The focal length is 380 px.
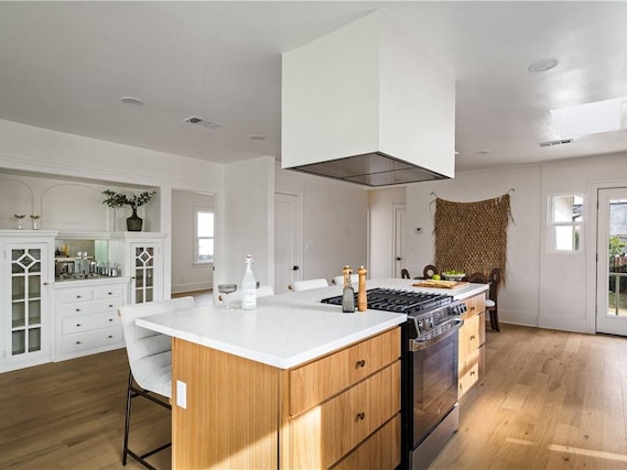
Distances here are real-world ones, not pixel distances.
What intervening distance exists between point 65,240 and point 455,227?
5597mm

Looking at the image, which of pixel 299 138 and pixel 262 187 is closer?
pixel 299 138

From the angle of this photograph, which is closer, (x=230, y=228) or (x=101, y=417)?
(x=101, y=417)

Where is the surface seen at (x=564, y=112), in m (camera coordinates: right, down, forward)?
(2.42, -1.18, 3.59)

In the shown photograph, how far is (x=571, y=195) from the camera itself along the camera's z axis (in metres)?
5.21

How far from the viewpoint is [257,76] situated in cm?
267

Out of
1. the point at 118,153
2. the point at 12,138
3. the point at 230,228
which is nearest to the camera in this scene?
the point at 12,138

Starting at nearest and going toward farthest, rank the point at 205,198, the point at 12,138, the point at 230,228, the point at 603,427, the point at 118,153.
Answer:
1. the point at 603,427
2. the point at 12,138
3. the point at 118,153
4. the point at 230,228
5. the point at 205,198

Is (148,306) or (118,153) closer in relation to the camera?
(148,306)

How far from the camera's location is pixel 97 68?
2.56m

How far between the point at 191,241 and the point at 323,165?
7159 mm

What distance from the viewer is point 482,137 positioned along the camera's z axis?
4.06 metres

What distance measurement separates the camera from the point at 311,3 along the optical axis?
5.95 feet

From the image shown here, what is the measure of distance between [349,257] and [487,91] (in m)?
4.39

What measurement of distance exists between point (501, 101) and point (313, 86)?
1781 mm

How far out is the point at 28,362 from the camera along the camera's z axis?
387 cm

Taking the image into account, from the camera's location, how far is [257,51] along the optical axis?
7.53 feet

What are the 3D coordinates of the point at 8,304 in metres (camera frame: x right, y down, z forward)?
(-2.96, 0.67, 3.76)

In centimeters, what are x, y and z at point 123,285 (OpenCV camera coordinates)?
(-226, 61, 459)

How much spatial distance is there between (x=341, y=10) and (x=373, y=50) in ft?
0.80

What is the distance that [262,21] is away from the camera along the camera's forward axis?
1.98 meters

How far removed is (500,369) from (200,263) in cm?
705

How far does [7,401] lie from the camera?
306 cm
